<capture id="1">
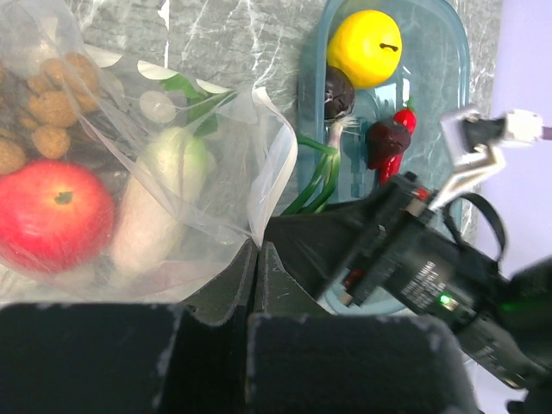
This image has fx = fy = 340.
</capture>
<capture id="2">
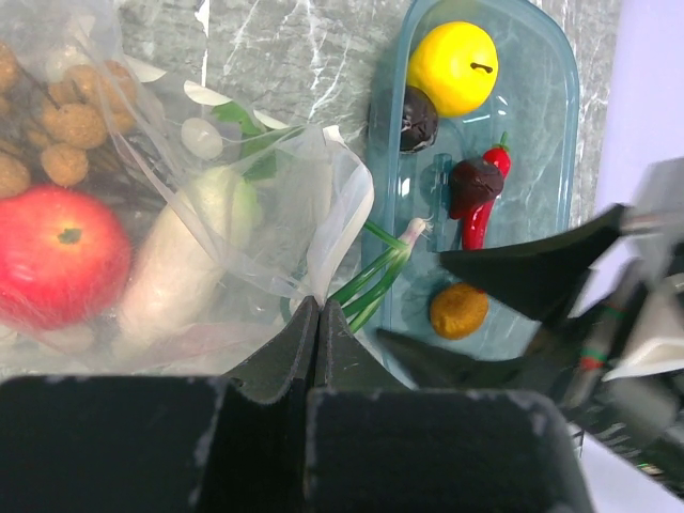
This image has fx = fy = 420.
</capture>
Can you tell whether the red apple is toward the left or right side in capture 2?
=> Left.
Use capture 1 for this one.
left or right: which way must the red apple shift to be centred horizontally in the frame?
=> Right.
